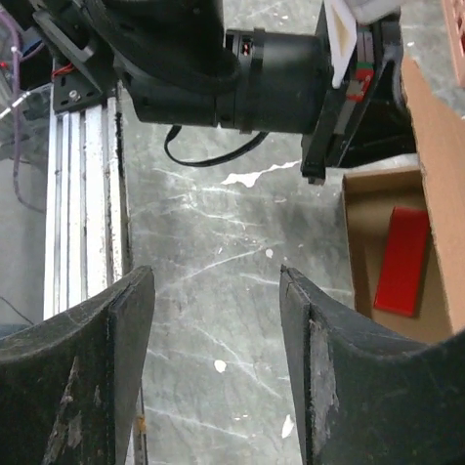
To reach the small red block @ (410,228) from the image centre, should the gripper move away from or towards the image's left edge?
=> away from
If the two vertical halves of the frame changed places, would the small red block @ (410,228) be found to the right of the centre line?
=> no
